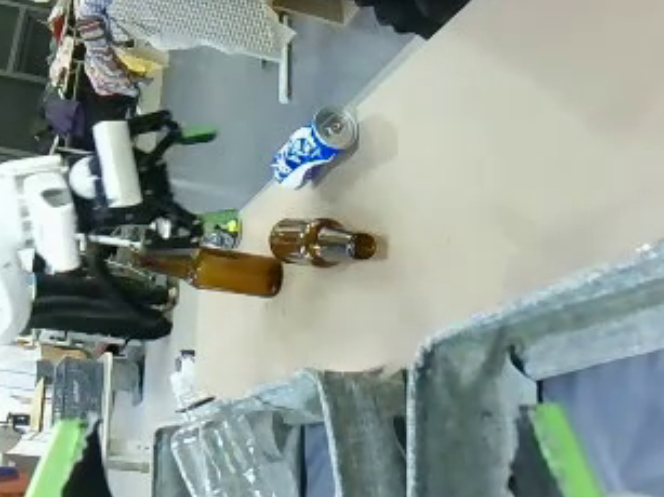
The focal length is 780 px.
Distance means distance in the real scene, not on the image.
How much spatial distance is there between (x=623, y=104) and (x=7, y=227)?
527 mm

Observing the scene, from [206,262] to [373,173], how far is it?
10.54 inches

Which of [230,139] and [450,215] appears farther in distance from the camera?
[230,139]

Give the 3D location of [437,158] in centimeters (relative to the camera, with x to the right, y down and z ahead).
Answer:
(9.6, -8.0, 69.3)

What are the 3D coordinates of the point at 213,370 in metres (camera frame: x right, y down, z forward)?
(-0.184, 0.191, 1.192)

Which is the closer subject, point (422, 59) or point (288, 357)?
point (422, 59)

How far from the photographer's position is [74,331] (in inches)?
190.55

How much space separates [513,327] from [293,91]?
3.086 metres

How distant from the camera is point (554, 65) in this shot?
556 millimetres

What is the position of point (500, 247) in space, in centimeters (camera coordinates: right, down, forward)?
(13.1, 0.0, 59.5)

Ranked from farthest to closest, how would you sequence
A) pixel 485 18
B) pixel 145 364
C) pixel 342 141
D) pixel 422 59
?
pixel 145 364 → pixel 342 141 → pixel 422 59 → pixel 485 18

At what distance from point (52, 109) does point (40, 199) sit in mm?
5904

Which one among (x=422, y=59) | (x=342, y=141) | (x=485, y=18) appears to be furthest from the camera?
(x=342, y=141)

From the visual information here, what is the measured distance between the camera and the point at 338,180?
0.872 meters

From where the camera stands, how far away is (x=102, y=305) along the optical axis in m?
4.632

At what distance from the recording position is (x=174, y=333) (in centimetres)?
466.9

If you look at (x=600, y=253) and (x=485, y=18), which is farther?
(x=485, y=18)

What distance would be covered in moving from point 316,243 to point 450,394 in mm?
304

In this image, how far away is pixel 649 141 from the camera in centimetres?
46.4

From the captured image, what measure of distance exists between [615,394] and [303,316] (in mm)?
504

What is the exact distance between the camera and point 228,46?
9.681ft

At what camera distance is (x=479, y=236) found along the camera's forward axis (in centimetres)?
62.2

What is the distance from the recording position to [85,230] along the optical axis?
691 mm
